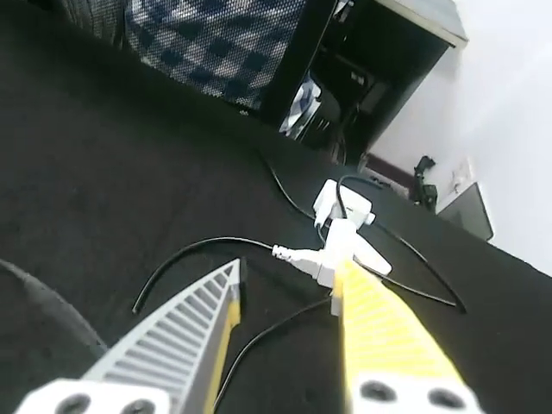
the spot at pixel (102, 371) distance from lens ... 7.8 cm
the spot at pixel (524, 115) to the spot at pixel (54, 329) dist ... 128.8 cm
proximity winner the spot at pixel (385, 369) vs the spot at pixel (54, 329) ... The spot at pixel (385, 369)
real distance the spot at pixel (385, 369) to the spot at pixel (110, 49) ... 43.9 cm
estimated depth of the spot at pixel (110, 49) ... 42.3 cm
camera depth of the spot at pixel (524, 115) ... 112.7 cm
which farther the spot at pixel (389, 350) vs the spot at pixel (89, 357) ... The spot at pixel (89, 357)
